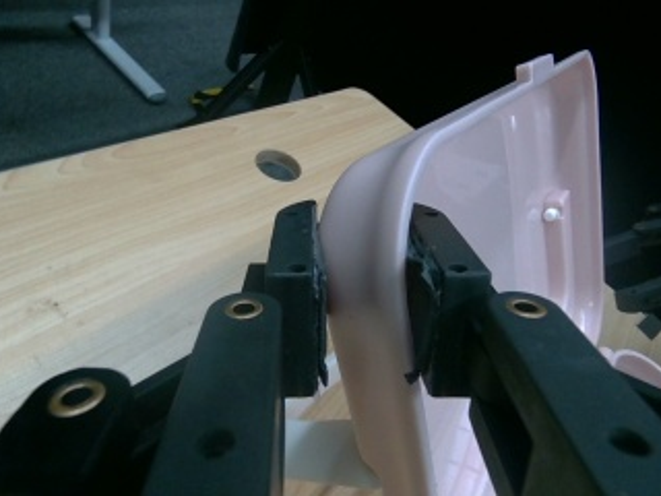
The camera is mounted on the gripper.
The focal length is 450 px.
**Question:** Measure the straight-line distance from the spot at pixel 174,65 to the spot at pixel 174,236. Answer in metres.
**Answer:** 1.537 metres

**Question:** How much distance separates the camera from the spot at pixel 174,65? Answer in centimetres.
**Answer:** 166.0 centimetres

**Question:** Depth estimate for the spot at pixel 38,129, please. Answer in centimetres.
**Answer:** 122.0 centimetres

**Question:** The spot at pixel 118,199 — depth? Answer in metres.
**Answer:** 0.360 metres

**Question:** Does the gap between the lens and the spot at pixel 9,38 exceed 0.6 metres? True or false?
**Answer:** true

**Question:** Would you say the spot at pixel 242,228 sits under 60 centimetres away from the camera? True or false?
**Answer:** true

